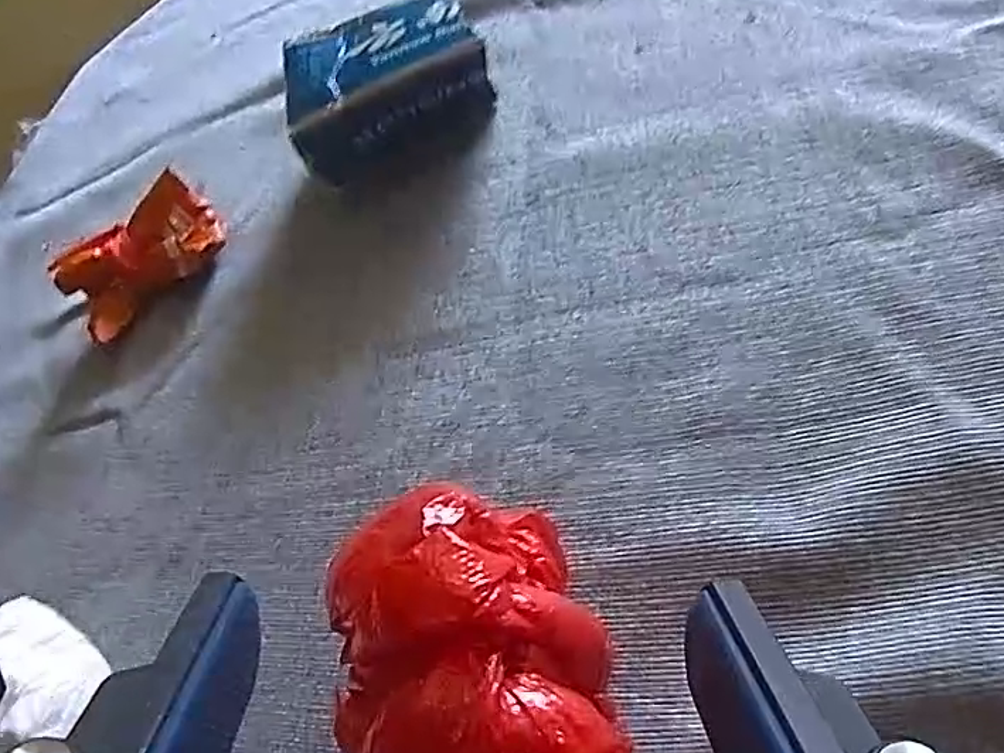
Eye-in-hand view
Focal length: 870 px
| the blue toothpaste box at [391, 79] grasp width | 7 cm |
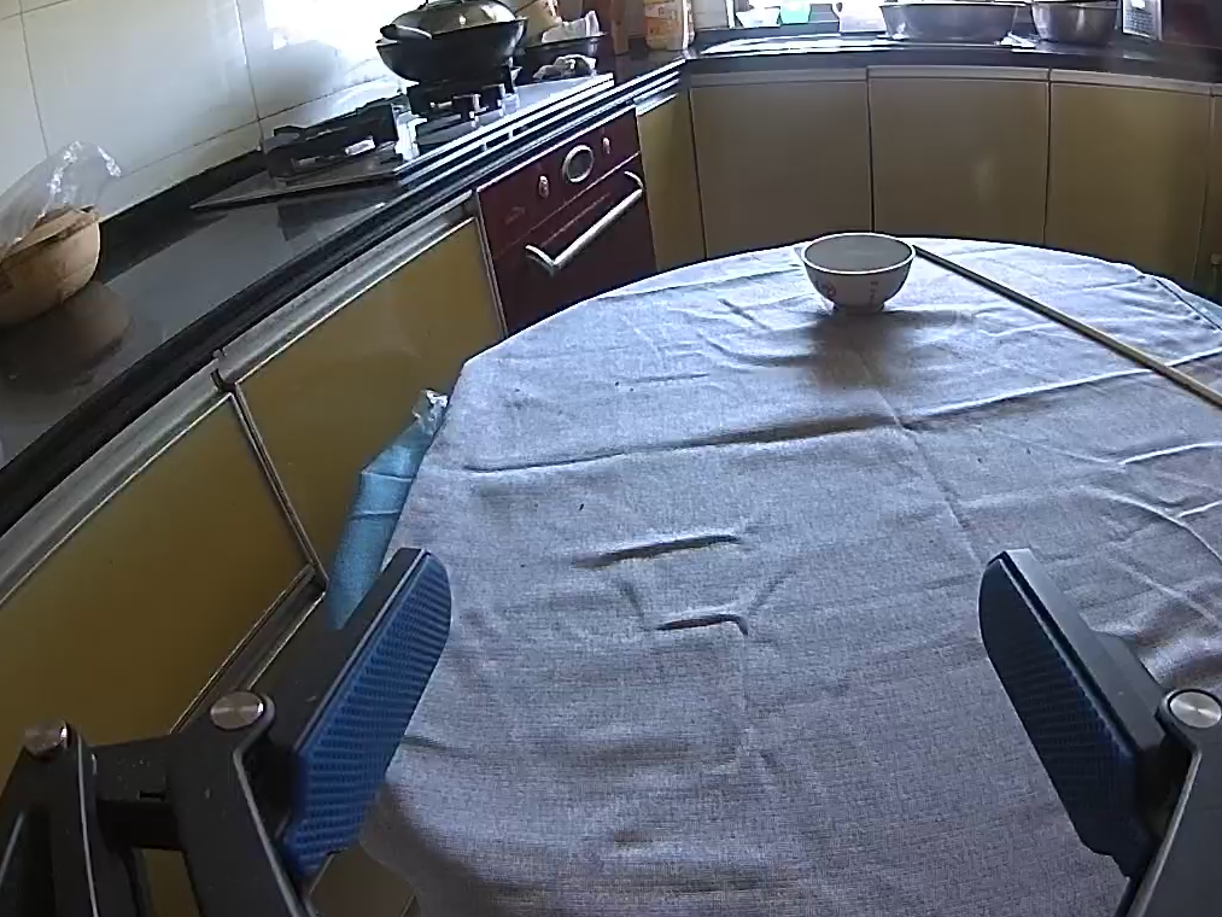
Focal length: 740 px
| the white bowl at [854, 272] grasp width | 10 cm |
